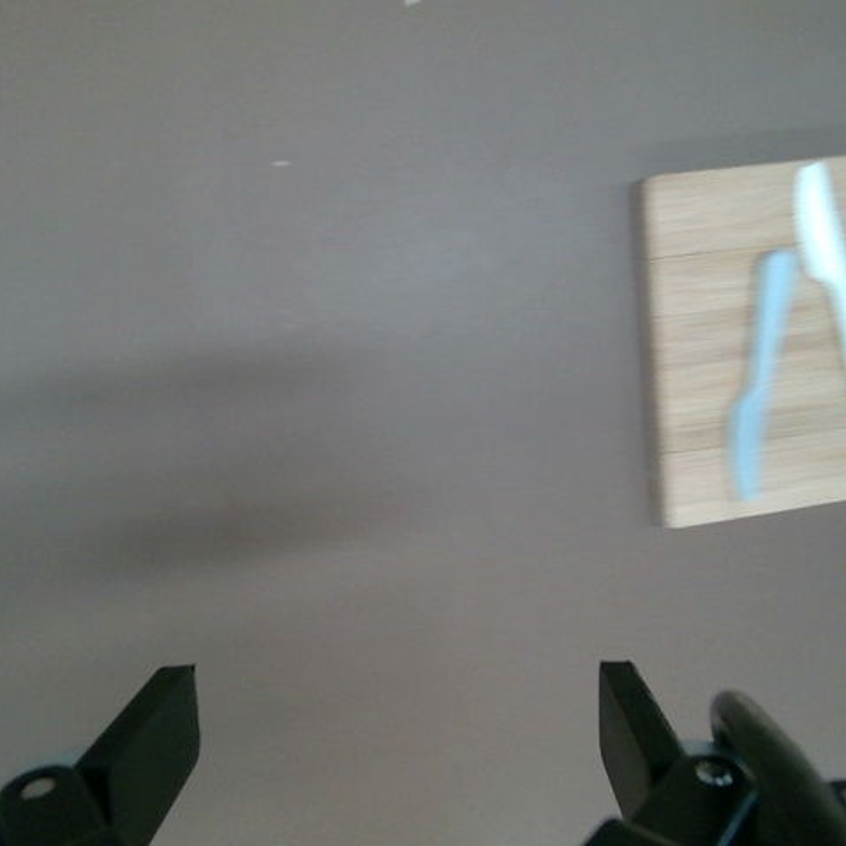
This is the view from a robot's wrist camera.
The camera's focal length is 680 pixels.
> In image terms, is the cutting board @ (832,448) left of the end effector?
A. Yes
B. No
B
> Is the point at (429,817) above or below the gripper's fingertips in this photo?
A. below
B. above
A
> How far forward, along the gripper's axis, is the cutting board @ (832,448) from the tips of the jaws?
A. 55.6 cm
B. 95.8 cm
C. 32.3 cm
C
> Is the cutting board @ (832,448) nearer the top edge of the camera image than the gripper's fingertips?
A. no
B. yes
B
